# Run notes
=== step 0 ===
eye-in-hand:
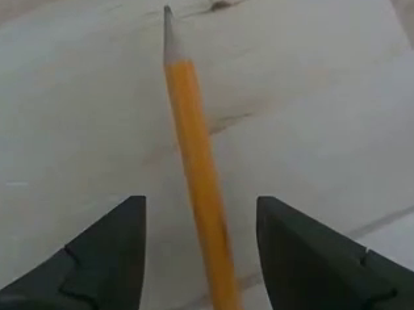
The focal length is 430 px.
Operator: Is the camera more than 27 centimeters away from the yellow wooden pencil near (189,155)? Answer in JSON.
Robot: {"answer": false}
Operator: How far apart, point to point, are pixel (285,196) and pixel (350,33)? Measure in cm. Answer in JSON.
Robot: {"answer_cm": 5.1}
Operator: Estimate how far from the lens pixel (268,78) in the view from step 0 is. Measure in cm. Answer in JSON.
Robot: {"answer_cm": 12.4}
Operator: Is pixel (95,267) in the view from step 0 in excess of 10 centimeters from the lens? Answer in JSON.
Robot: {"answer": false}
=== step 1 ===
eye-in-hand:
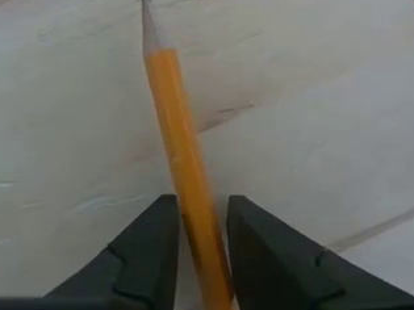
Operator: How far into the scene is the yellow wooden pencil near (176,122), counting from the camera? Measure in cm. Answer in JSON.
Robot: {"answer_cm": 10.0}
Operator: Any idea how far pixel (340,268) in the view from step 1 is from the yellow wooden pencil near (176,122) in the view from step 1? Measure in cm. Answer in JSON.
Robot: {"answer_cm": 4.8}
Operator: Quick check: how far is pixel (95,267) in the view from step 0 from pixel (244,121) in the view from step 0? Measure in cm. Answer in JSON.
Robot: {"answer_cm": 6.8}
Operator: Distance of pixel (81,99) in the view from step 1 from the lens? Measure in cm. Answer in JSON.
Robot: {"answer_cm": 10.6}
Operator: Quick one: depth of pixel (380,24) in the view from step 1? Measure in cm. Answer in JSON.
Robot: {"answer_cm": 11.7}
